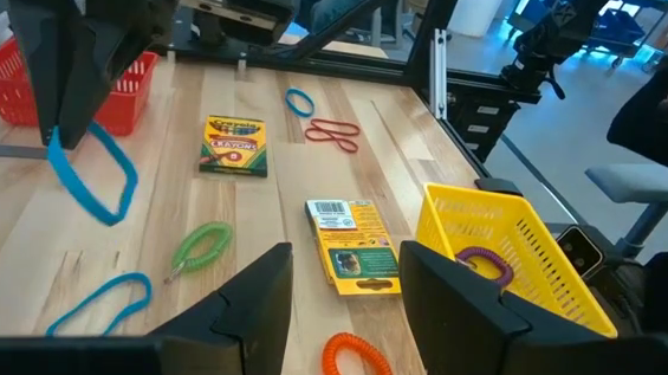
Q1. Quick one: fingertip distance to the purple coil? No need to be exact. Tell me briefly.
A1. Estimated at 303 millimetres.

